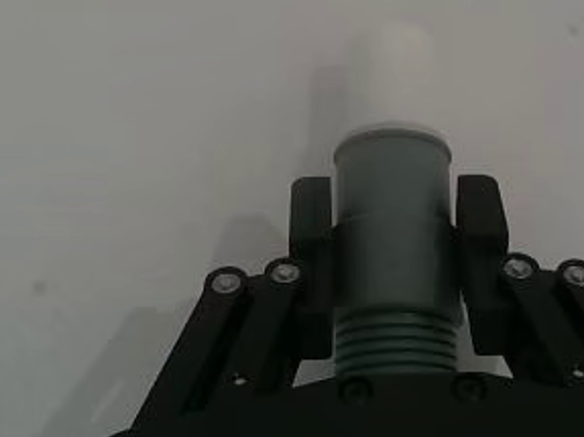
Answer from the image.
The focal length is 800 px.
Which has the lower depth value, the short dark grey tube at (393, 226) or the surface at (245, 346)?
The surface at (245, 346).
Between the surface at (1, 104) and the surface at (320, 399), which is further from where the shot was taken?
The surface at (1, 104).
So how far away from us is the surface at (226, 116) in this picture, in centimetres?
Around 20.5 centimeters.
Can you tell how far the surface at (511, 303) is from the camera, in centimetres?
Around 14.6 centimeters.
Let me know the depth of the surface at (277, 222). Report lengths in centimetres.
Around 19.7 centimeters.
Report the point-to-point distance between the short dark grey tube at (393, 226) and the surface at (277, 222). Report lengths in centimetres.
Around 4.5 centimeters.
